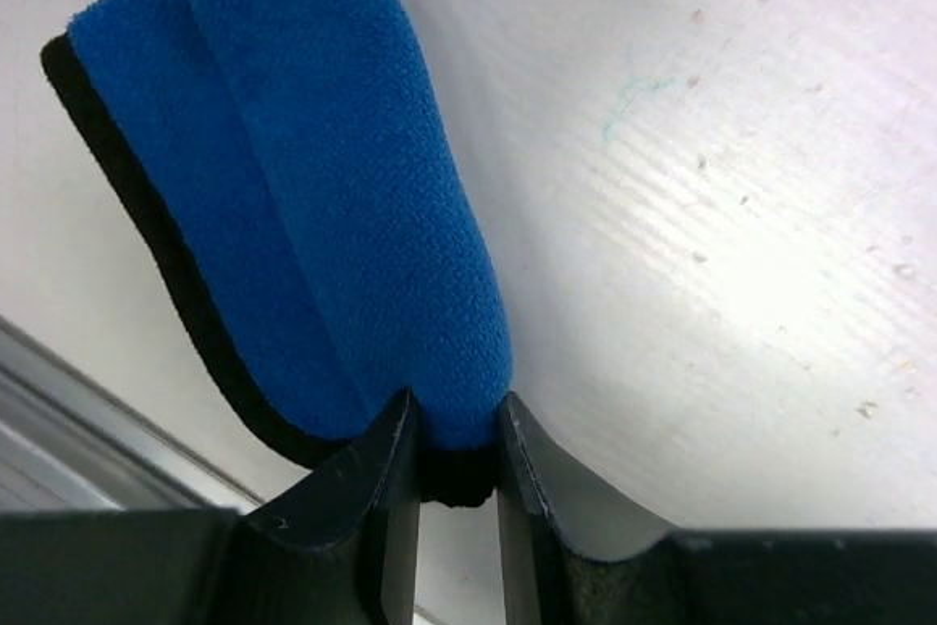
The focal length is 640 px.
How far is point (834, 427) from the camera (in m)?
0.16
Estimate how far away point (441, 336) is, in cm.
13.0
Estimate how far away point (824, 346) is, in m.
0.16
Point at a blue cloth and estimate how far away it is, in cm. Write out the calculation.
Position in the image: (256, 70)
Endpoints: (196, 260), (441, 127)
Apparent span = sqrt((441 - 196)**2 + (260 - 127)**2) = 279 px
True span ~ 6.3 cm
Depth = focal length * true span / apparent span = 640 * 6.3 / 279 = 14.5 cm
